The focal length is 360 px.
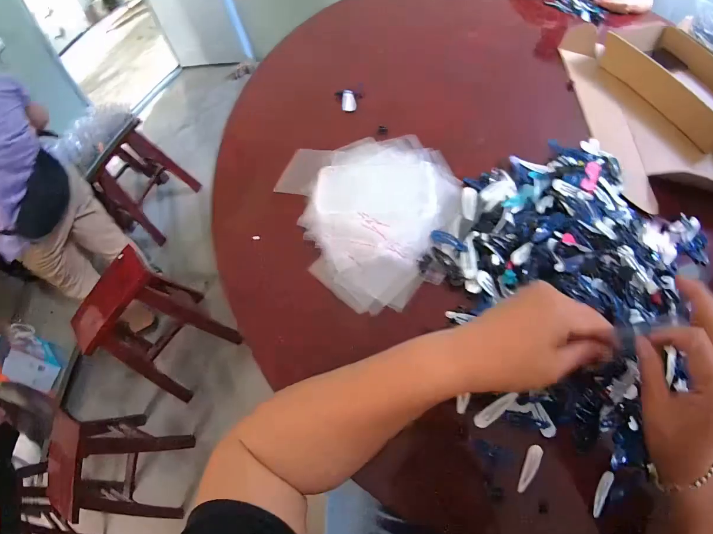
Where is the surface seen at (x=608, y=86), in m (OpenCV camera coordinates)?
(0.415, -0.321, 0.450)

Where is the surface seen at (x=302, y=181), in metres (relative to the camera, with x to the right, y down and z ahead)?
(-0.069, -0.106, 0.440)

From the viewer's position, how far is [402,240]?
38.2 centimetres

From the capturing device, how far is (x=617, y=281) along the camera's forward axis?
0.930 ft

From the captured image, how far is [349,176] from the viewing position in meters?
0.424

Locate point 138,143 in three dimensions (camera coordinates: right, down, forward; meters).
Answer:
(-1.035, -0.579, 1.402)

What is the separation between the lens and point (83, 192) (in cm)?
94.5

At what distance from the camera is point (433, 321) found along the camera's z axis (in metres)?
0.350

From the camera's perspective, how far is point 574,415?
0.271 meters

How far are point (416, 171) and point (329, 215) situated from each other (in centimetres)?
11.5

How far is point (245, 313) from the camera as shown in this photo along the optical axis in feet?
1.297

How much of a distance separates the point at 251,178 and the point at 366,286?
0.228 m

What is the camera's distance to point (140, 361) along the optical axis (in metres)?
1.014

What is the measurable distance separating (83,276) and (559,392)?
1403 mm

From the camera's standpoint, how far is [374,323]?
0.362 metres

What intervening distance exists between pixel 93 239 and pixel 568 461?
4.384ft
